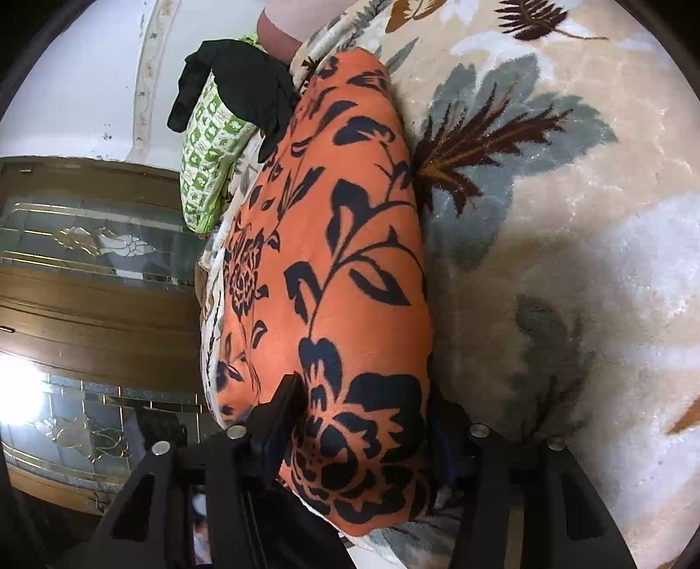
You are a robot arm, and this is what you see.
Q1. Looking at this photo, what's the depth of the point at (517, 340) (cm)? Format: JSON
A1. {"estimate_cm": 8.7}

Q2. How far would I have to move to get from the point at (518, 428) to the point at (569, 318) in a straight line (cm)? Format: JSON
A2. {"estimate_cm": 4.4}

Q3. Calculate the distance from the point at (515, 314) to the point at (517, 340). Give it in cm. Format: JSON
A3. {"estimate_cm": 1.0}

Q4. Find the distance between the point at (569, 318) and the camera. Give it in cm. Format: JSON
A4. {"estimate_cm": 7.2}

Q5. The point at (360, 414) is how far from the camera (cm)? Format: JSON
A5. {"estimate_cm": 8.0}

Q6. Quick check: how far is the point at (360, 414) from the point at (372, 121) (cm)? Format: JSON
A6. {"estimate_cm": 12.3}

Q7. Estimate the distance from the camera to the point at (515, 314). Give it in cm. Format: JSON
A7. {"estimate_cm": 9.0}

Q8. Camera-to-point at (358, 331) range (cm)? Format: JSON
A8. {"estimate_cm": 8.5}

